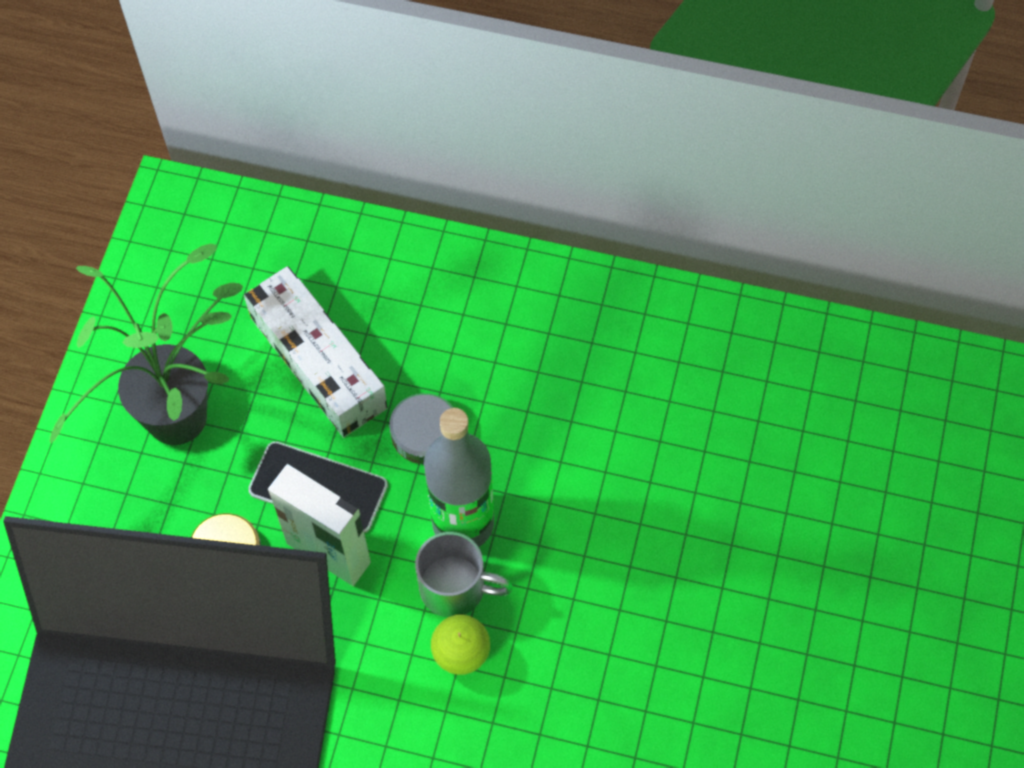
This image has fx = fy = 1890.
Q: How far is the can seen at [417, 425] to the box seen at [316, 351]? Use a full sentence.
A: The vector from the can seen at [417, 425] to the box seen at [316, 351] has a length of 16 centimeters.
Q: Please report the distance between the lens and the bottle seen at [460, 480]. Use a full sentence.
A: The bottle seen at [460, 480] is at a depth of 211 centimeters.
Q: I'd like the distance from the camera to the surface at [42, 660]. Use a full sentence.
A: The scene depth at the surface at [42, 660] is 222 centimeters.
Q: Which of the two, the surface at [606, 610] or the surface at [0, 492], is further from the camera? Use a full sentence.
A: Of the pair the surface at [606, 610] and the surface at [0, 492], the one farther out is the surface at [0, 492].
